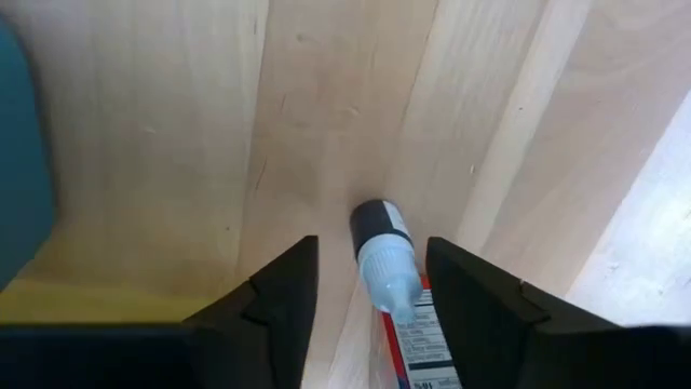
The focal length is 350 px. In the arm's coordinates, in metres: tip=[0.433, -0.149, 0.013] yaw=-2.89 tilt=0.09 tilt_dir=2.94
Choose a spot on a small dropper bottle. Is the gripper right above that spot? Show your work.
Small dropper bottle: pixel (385, 259)
Going straight down, the gripper lands at: (377, 253)
Error right in the image: about 0.000 m
Error up in the image: about 0.005 m
Image right, in the arm's axes = (cos(yaw), sin(yaw)) = (cos(-2.89), sin(-2.89)) = (-0.969, -0.249)
Image up, in the arm's axes = (-sin(yaw), cos(yaw)) = (0.249, -0.969)
Move = error right * image right + error up * image up = 0.000 * (-0.969, -0.249) + 0.005 * (0.249, -0.969) = (0.001, -0.005) m
Goal = tip + move = (0.433, -0.149) + (0.001, -0.005) = (0.434, -0.154) m
Distance to move = sqrt(0.001^2 + (-0.005)^2) = 0.005 m
Lined up (within 0.02 m)? 0.005 < 0.02, so yes
